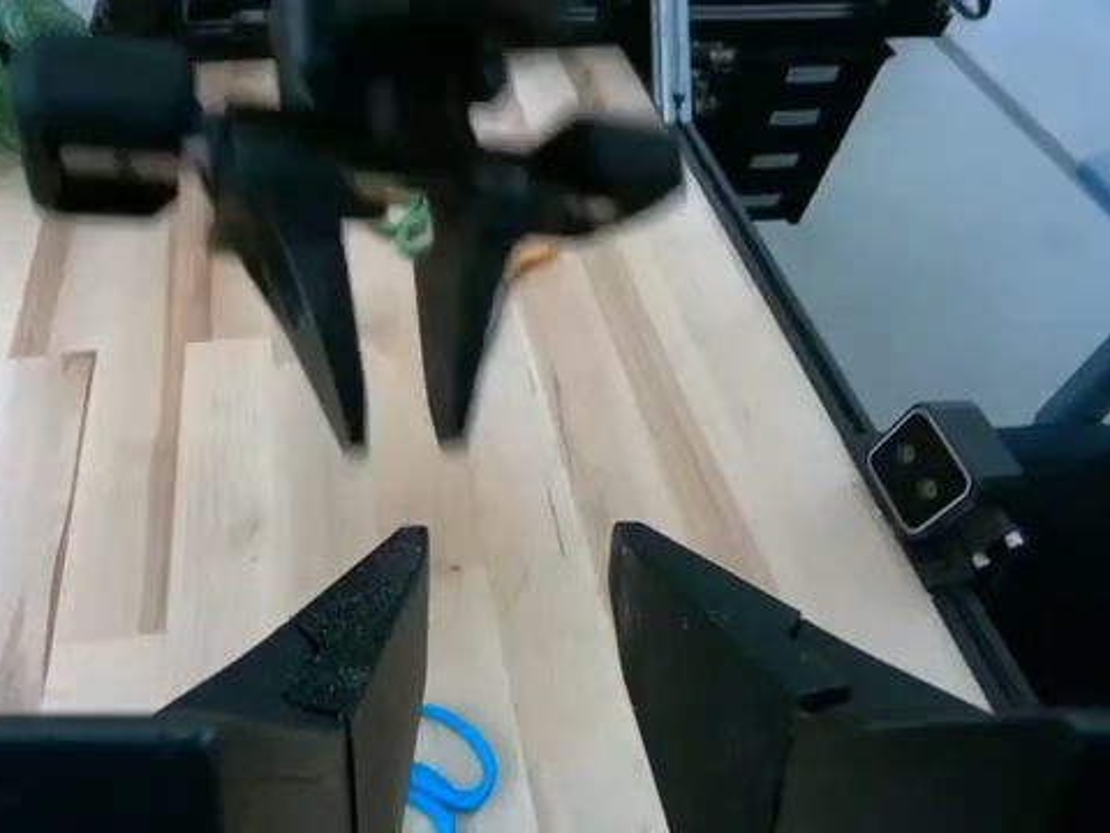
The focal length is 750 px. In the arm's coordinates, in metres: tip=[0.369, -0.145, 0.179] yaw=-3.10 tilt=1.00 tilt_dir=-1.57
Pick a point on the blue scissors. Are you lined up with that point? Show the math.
Blue scissors: pixel (438, 799)
Going straight down, the gripper lands at: (453, 807)
Offset right in the image ≈ -0.005 m
Offset up in the image ≈ 0.003 m
Image right, in the arm's axes = (cos(yaw), sin(yaw)) = (cos(-3.10), sin(-3.10)) = (-0.999, -0.042)
Image up, in the arm's axes = (-sin(yaw), cos(yaw)) = (0.042, -0.999)
Move = offset right × image right + offset up × image up = -0.005 × (-0.999, -0.042) + 0.003 × (0.042, -0.999) = (0.005, -0.003) m
Target = tip + move = (0.369, -0.145) + (0.005, -0.003) = (0.374, -0.148) m
Distance to move = √(0.005² + (-0.003)²) = 0.006 m
Lined up (within 0.02 m)? 0.006 < 0.02, so yes
